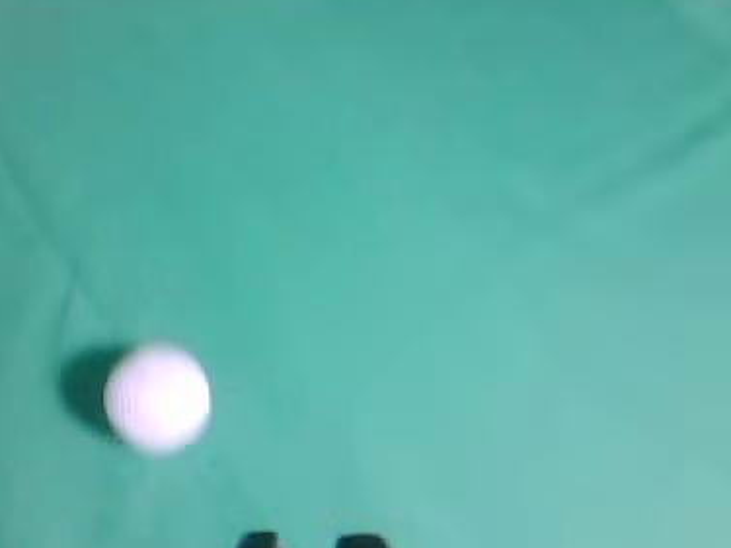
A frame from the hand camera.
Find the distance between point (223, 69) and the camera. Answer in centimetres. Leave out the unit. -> 51.9
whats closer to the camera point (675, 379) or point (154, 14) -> point (675, 379)
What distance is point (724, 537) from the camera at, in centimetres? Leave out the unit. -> 39.2
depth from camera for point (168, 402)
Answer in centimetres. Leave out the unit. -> 38.1
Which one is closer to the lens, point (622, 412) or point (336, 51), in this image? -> point (622, 412)
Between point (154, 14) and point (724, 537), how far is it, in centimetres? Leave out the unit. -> 39.1
